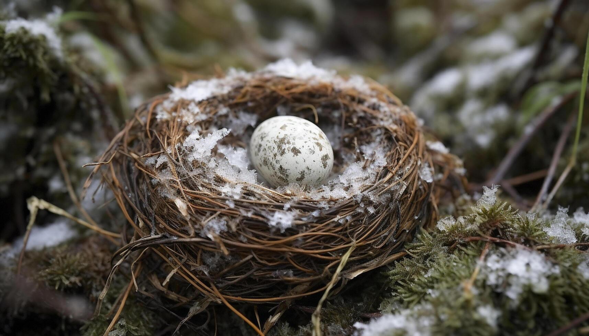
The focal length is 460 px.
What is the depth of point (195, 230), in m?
0.121
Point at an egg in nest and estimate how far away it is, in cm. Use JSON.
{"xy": [291, 152], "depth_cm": 13.9}
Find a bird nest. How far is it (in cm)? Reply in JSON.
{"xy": [254, 216], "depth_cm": 12.2}
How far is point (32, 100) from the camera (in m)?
0.161
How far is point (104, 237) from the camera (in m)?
0.151
